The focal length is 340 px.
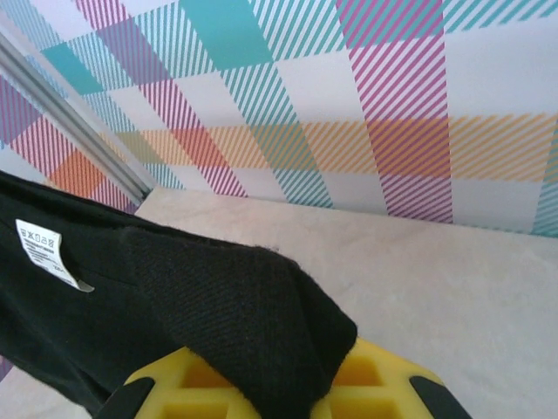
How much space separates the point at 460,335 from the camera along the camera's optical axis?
36.5cm

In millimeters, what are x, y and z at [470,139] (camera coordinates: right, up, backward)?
(203, 74, -353)

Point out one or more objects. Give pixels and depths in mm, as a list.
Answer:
- white care label [44,249]: 117 mm
- cloth [218,314]: 60 mm

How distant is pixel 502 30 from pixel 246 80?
0.267 metres

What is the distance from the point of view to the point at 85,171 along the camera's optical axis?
0.746 m

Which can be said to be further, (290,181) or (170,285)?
(290,181)

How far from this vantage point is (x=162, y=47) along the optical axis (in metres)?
0.441

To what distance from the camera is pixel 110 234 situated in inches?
3.86

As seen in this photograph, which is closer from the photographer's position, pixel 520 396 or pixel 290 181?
pixel 520 396

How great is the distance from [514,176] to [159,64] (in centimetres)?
46.0

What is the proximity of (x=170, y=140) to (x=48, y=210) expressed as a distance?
530 millimetres

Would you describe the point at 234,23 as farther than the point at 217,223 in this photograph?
No

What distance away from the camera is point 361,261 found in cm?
47.0

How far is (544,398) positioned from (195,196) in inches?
24.14

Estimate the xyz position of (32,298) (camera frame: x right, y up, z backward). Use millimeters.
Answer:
(-103, -37, -144)

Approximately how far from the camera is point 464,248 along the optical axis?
423mm

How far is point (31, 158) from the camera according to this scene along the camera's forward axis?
25.92 inches

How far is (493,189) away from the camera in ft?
1.283
